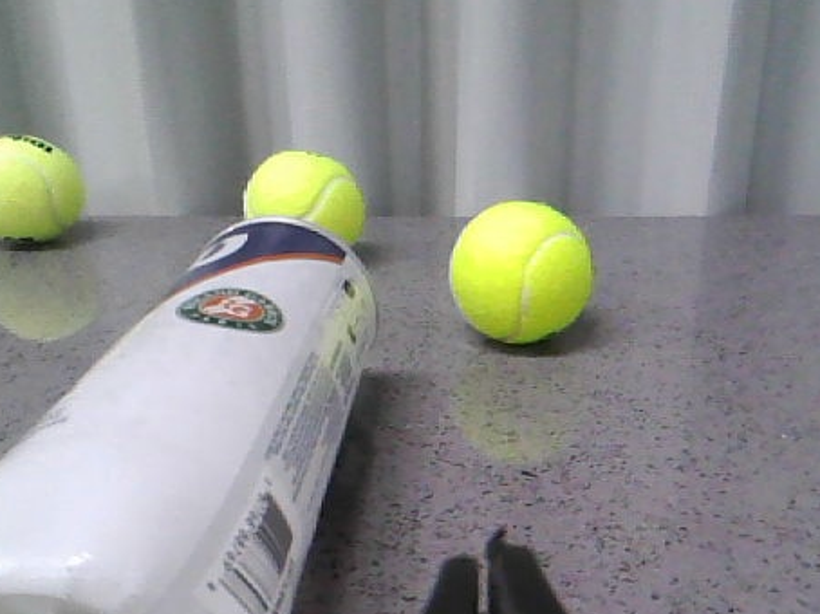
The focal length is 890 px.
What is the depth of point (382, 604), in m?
0.250
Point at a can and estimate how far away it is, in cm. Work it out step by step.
Position in the image: (174, 506)
Edges: (24, 437), (298, 583)
Span in pixels = √((298 − 24)² + (583 − 437)²) = 310 px
Physical span ≈ 6.7 cm
Depth = focal length × physical span / span in pixels = 890 × 6.7 / 310 = 19.2 cm
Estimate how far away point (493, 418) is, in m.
0.356
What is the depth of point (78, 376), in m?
0.387
